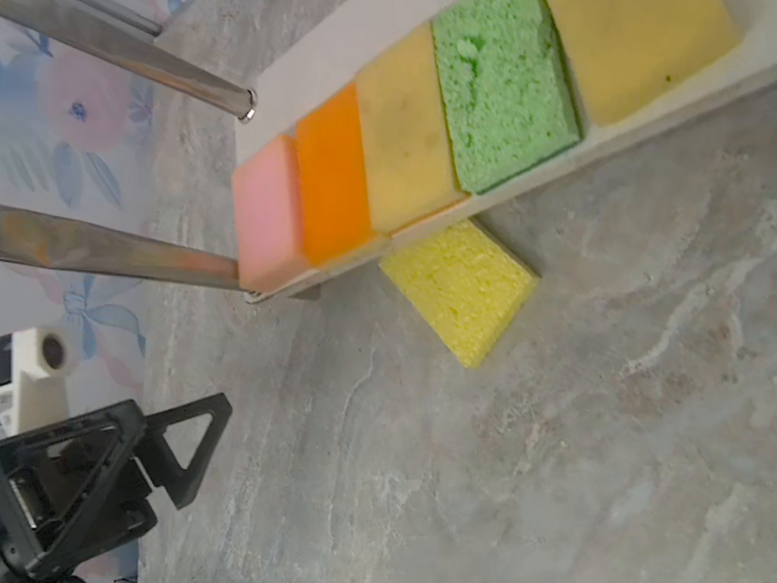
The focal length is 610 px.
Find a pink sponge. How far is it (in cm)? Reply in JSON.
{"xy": [266, 181], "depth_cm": 49.3}
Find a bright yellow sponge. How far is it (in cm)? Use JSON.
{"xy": [465, 282], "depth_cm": 44.2}
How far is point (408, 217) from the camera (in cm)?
39.9
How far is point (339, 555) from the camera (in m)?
0.518
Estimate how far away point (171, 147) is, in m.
0.833
